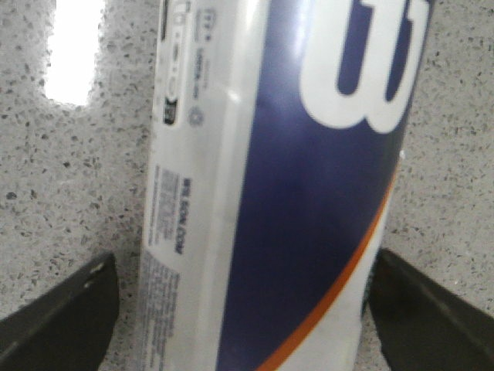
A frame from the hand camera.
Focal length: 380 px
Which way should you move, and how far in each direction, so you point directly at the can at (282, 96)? 0.5 centimeters right / 5.9 centimeters up
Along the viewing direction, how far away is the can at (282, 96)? 7.4 centimeters
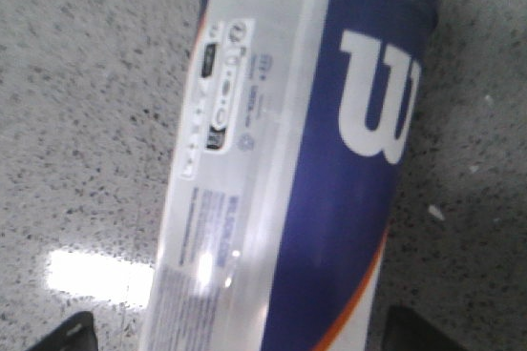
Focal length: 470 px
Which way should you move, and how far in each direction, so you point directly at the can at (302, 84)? 1.2 centimeters right / 6.0 centimeters up
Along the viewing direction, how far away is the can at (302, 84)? 11.7 centimeters
